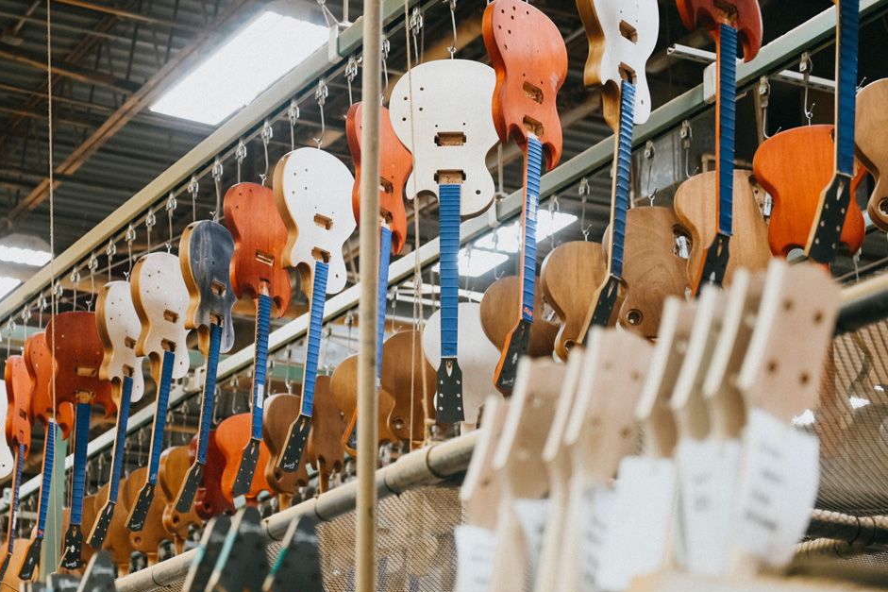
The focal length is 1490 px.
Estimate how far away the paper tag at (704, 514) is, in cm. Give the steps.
Opposite edges: (708, 437), (708, 574)
True size ≈ 10.8 cm
Size in the image = 574 - 437 = 137 px
Distance from the camera = focal length × true size / size in the image = 1490 × 10.8 / 137 = 117.5 cm
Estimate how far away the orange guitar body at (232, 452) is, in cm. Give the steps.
Opposite edges: (238, 413), (249, 497)
True size ≈ 27.1 cm
Size in the image = √((249 - 238)² + (497 - 413)²) = 85 px
Distance from the camera = focal length × true size / size in the image = 1490 × 27.1 / 85 = 475.0 cm
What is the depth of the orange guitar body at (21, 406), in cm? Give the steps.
Opposite edges: (21, 355), (23, 457)
True size ≈ 35.3 cm
Size in the image = √((23 - 21)² + (457 - 355)²) = 102 px
Distance from the camera = focal length × true size / size in the image = 1490 × 35.3 / 102 = 515.7 cm
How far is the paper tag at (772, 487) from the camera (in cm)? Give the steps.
Opposite edges: (785, 422), (771, 567)
True size ≈ 11.0 cm
Size in the image = √((785 - 771)² + (567 - 422)²) = 146 px
Distance from the camera = focal length × true size / size in the image = 1490 × 11.0 / 146 = 112.3 cm
